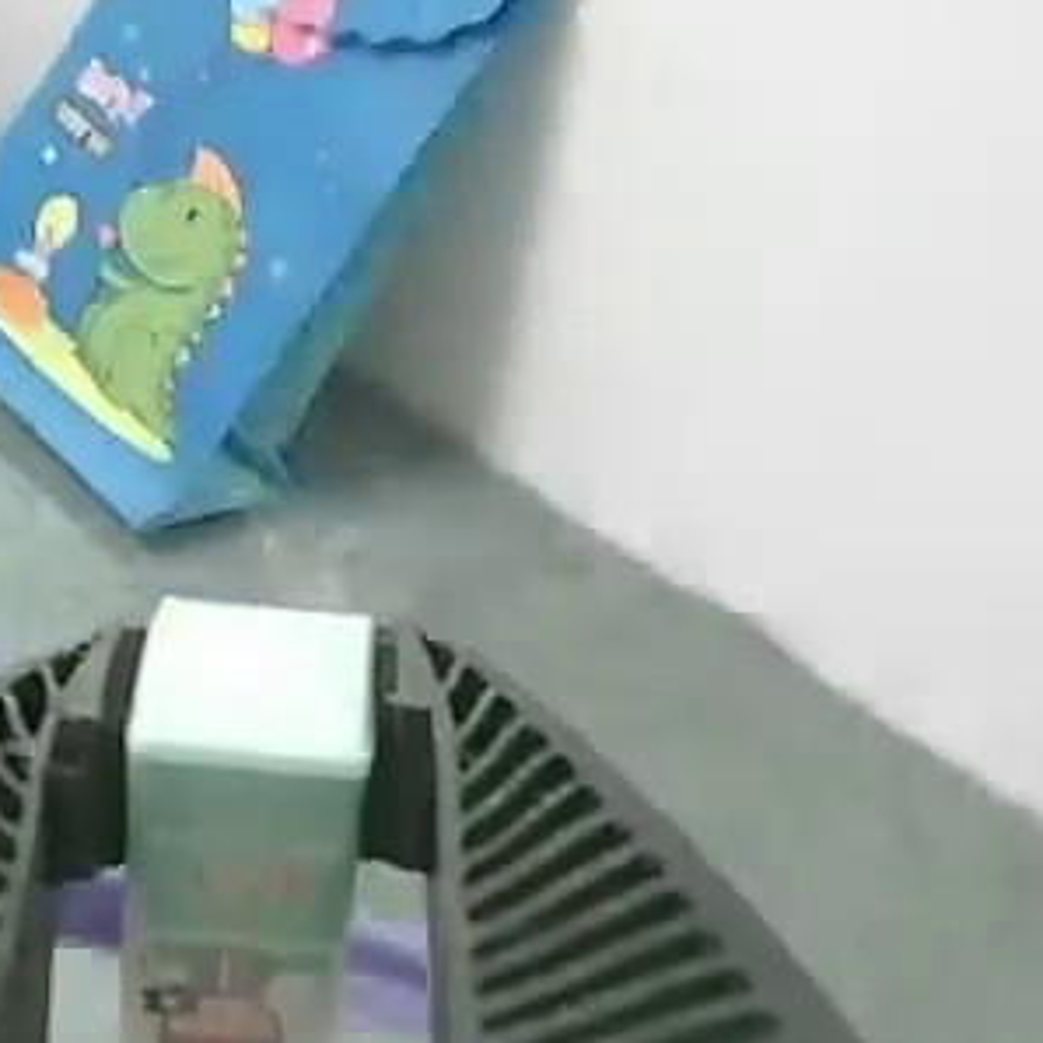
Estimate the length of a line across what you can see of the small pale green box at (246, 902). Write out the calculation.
True size ≈ 1.8 cm
Edges: (126, 897), (353, 908)
Apparent size = sqrt((353 - 126)^2 + (908 - 897)^2) = 227 px
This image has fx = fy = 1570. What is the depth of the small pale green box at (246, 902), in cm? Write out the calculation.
Depth = focal length * true size / apparent size = 1570 * 1.8 / 227 = 12.4 cm
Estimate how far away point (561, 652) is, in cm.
54.6
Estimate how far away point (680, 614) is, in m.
0.571
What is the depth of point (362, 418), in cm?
66.7
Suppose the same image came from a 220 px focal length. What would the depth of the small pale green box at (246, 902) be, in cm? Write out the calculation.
Depth = focal length * true size / apparent size = 220 * 1.8 / 227 = 1.7 cm
